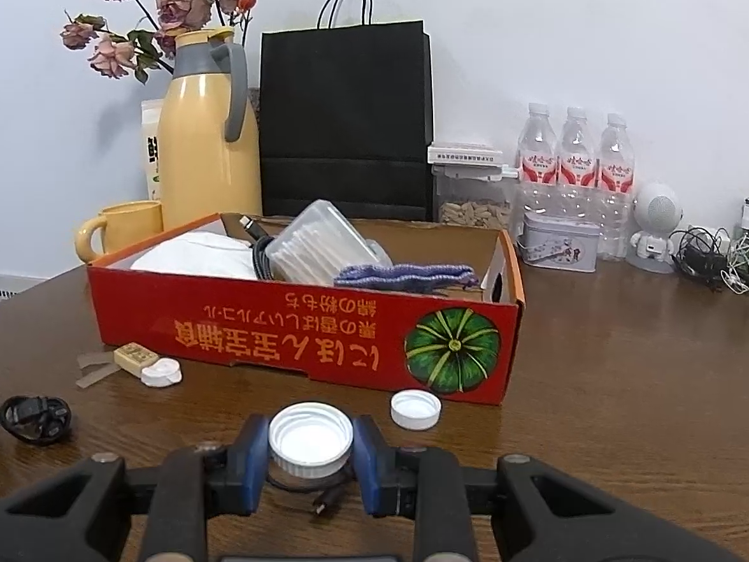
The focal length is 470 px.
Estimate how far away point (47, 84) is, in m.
0.880
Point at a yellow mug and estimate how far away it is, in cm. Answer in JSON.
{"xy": [123, 224], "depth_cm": 60.6}
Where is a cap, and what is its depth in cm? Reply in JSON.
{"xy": [413, 408], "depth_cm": 27.4}
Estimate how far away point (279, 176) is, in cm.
67.4
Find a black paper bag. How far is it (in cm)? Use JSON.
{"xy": [346, 97], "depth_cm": 60.5}
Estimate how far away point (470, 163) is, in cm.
55.3
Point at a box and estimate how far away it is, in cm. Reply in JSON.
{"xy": [449, 345], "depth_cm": 28.0}
